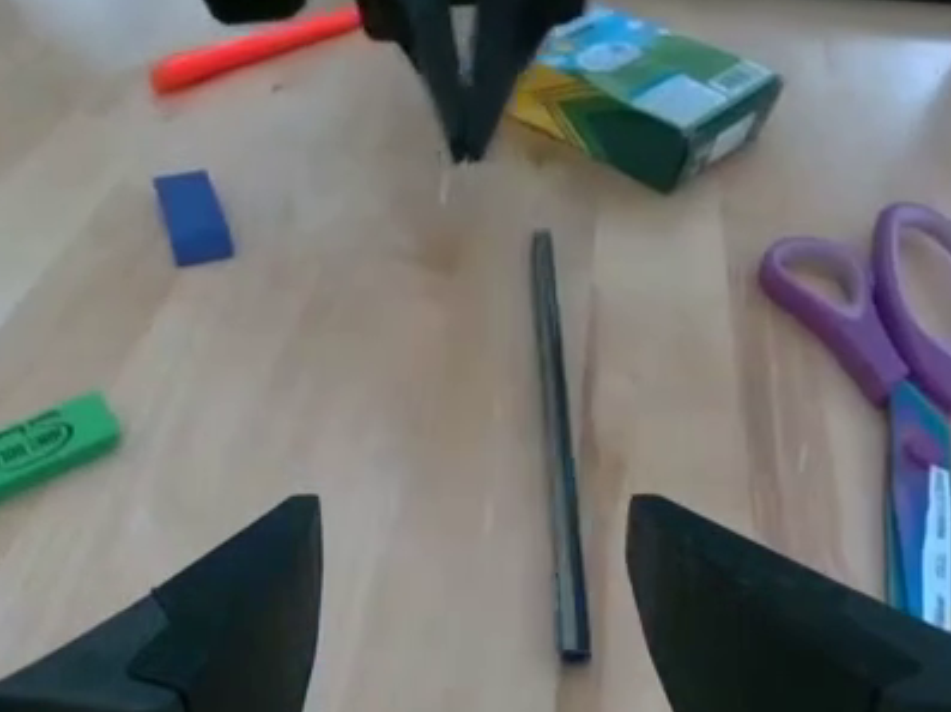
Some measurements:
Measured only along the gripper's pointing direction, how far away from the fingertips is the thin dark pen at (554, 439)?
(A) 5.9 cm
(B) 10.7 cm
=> (B) 10.7 cm
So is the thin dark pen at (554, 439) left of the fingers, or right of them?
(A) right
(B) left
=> (A) right
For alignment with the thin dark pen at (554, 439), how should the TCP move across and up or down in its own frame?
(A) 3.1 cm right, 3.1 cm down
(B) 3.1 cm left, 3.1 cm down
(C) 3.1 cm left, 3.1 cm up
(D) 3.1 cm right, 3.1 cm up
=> (A) 3.1 cm right, 3.1 cm down
